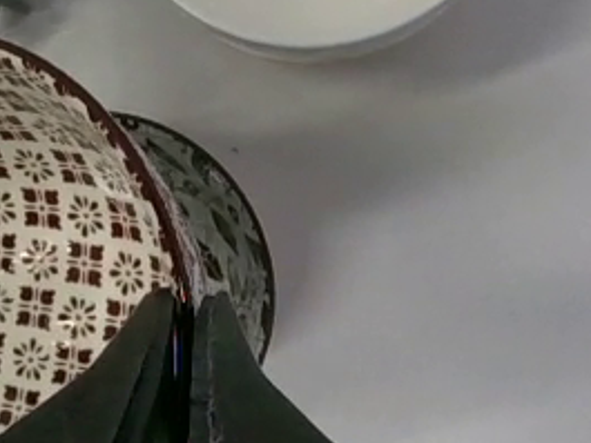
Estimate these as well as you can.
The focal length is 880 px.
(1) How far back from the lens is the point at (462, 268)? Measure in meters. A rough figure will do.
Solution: Maybe 0.33 meters.
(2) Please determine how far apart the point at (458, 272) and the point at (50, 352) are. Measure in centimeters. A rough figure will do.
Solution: Looks like 17 centimeters.
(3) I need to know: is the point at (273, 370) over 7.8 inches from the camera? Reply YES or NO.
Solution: YES
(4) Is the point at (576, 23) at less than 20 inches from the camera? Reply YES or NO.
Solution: YES
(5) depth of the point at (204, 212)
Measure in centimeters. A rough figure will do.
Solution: I'd estimate 26 centimeters.
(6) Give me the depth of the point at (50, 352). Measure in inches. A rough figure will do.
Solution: The point at (50, 352) sits about 8 inches away.
